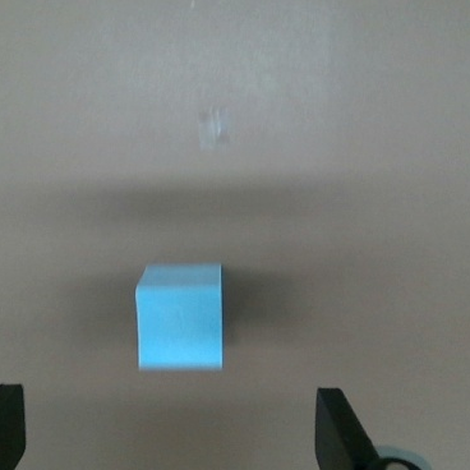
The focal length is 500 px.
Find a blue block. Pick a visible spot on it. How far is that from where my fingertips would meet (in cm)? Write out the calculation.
Where the fingertips would meet: pixel (172, 397), depth ≈ 16.4 cm
Blue block: pixel (180, 317), depth ≈ 35.1 cm
Ahead = object depth - fingertip depth = 35.1 - 16.4 = 18.7 cm
Right of the fingertips ≈ -0.6 cm
Down from the fingertips ≈ 1.4 cm
Total distance = √(ahead² + right² + down²) = √(18.7² + (-0.6)² + 1.4²) = 18.8 cm
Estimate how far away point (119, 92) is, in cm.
38.0
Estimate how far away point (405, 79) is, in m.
0.371
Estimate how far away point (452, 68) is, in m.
0.368
